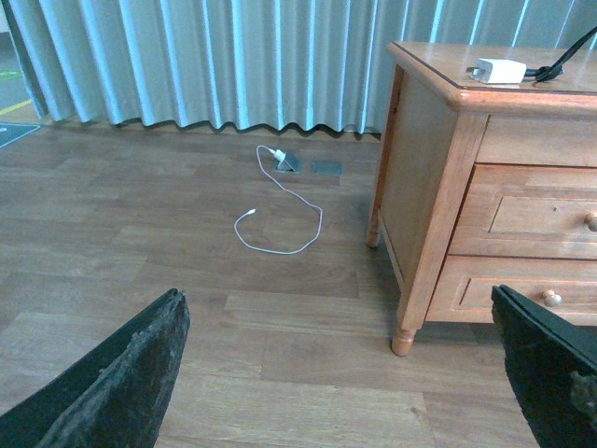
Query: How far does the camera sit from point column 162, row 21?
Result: 152 cm
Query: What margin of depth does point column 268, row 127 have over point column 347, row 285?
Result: 100 cm
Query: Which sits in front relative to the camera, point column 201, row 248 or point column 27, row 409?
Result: Point column 27, row 409
